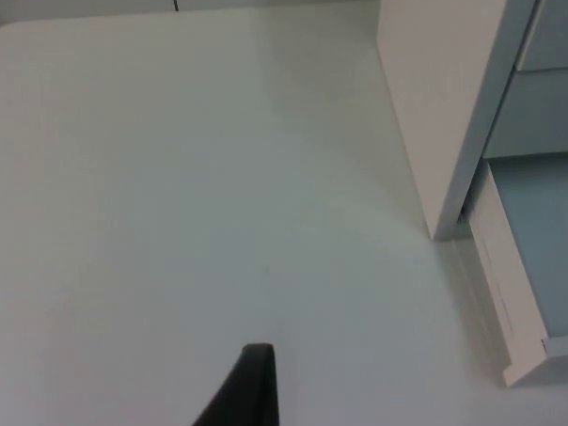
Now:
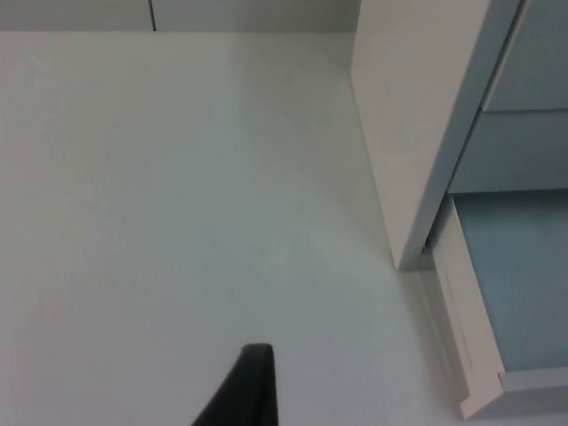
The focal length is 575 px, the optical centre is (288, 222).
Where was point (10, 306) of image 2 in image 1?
[52, 290]
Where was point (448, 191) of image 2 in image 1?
[483, 156]
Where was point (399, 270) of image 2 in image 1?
[434, 240]
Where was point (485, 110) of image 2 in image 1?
[520, 69]
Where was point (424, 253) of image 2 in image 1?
[460, 222]
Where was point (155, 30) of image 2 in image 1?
[175, 10]
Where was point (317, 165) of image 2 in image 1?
[346, 138]
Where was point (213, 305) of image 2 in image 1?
[249, 282]
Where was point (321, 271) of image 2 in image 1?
[355, 244]
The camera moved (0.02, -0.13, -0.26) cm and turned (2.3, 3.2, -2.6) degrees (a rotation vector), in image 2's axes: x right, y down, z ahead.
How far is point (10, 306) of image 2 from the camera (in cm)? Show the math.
In image 1: (52, 290)
Lens distortion: small
Corrected for the turn = (52, 290) rotated by (-2.3, -3.2, 2.6) degrees = (9, 304)
Disparity in y = 304 - 306 = -2 px, too small to triangulate
Depth: about 43.3 cm
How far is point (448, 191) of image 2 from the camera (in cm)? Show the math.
In image 1: (483, 156)
Lens distortion: small
Corrected for the turn = (483, 156) rotated by (-2.3, -3.2, 2.6) degrees = (449, 188)
Disparity in y = 188 - 191 = -3 px, too small to triangulate
Depth: about 39.0 cm
